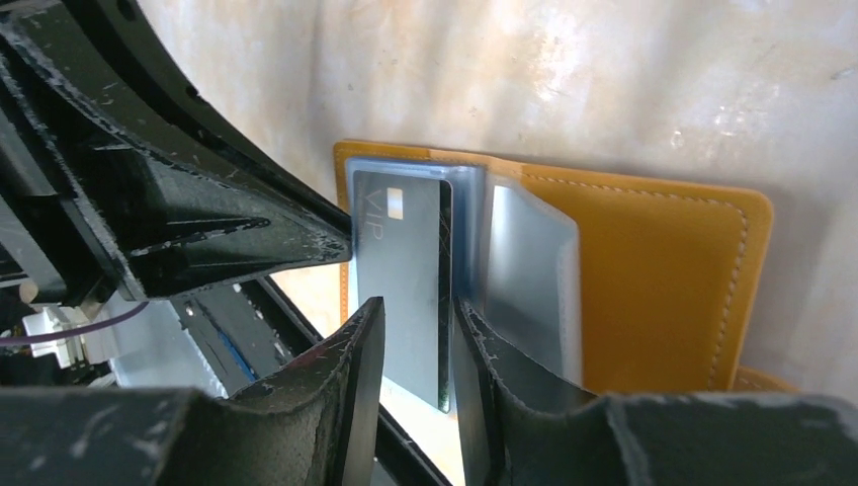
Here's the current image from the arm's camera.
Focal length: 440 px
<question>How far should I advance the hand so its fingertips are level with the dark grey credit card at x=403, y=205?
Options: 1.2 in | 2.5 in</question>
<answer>1.2 in</answer>
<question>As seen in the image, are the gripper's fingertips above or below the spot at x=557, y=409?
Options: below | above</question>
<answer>above</answer>
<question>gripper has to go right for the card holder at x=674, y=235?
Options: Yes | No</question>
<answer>Yes</answer>
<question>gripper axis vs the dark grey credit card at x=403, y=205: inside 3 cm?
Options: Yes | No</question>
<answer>Yes</answer>
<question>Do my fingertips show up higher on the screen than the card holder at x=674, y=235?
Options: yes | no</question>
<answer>no</answer>
